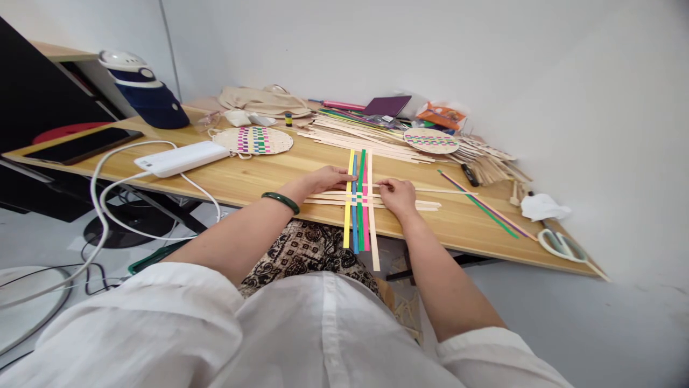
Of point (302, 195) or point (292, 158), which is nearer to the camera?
point (302, 195)

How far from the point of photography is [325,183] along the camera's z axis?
328 millimetres

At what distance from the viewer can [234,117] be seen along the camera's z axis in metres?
0.484

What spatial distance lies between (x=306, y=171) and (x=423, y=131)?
491 millimetres

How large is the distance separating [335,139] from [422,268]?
0.499 m

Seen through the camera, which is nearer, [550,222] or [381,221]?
[381,221]

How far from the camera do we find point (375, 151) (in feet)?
1.775

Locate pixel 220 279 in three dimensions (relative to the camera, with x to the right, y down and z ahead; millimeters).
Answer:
(-113, 103, 157)

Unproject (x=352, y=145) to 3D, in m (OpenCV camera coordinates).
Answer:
(0.031, -0.206, 0.537)

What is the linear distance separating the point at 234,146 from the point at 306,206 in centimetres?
28.7

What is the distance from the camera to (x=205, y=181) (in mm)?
347

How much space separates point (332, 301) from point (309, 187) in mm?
264

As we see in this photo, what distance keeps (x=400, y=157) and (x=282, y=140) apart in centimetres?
37.2

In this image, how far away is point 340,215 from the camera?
1.115 feet

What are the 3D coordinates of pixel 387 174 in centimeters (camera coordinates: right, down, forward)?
(12.8, -7.9, 48.8)

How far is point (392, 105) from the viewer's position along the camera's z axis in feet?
2.188

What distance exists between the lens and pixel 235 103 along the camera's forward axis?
2.034 ft

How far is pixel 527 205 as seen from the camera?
1.427 ft

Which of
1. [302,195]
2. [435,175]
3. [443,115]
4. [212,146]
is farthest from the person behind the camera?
[443,115]

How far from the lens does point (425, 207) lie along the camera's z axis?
0.399 meters

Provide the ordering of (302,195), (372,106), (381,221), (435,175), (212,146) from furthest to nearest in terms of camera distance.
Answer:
(372,106) > (435,175) > (212,146) > (381,221) > (302,195)

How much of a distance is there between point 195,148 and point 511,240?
741 millimetres

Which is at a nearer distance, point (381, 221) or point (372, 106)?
point (381, 221)
